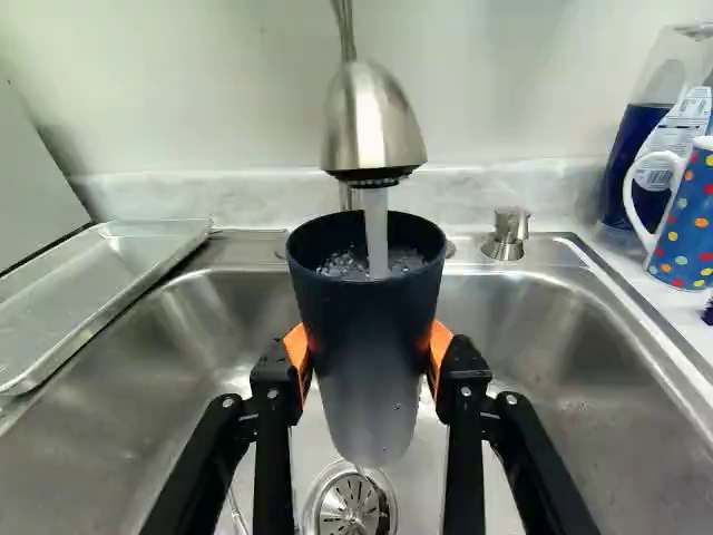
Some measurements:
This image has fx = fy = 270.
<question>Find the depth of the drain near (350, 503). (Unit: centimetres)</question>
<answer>32.8 centimetres</answer>
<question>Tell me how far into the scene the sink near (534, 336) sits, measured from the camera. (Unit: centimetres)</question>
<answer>34.7 centimetres</answer>
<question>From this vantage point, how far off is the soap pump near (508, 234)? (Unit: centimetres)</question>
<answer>33.7 centimetres</answer>
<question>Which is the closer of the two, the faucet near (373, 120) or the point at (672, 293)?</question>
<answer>The faucet near (373, 120)</answer>
